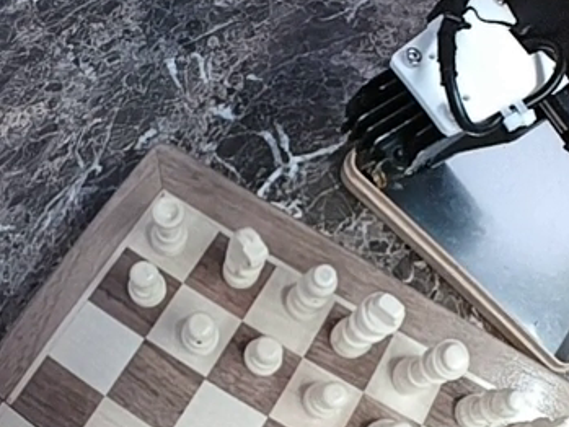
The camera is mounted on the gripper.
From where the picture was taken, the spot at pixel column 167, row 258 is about 0.24 meters away.
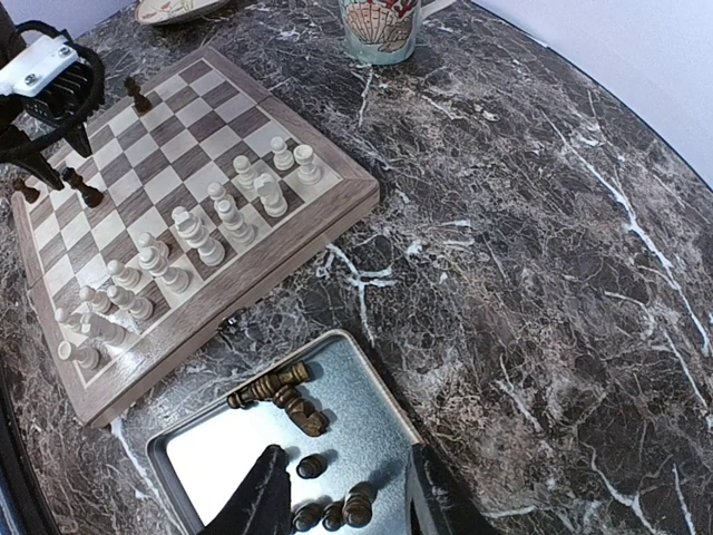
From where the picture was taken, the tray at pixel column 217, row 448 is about 0.23 meters away.
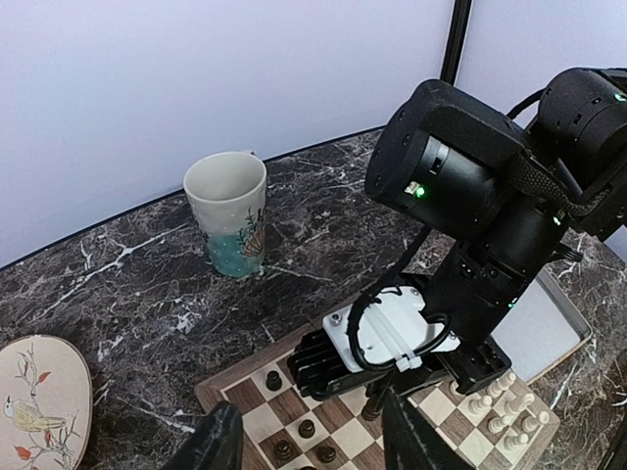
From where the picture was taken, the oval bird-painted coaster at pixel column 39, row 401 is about 0.27 meters away.
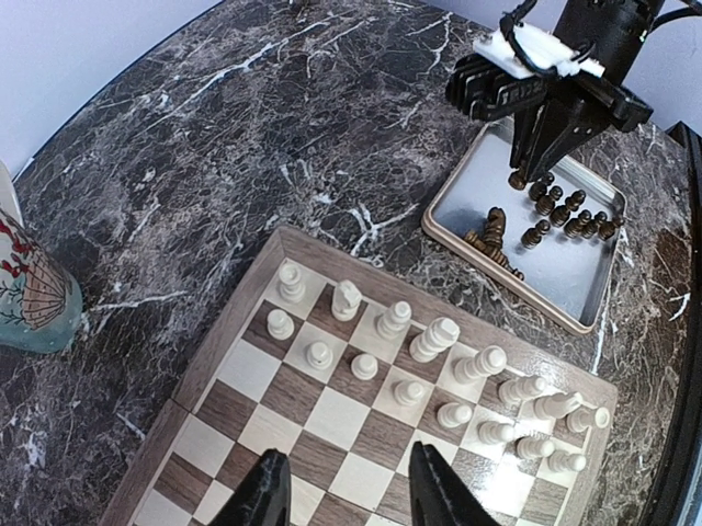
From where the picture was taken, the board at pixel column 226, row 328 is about 0.23 meters away.
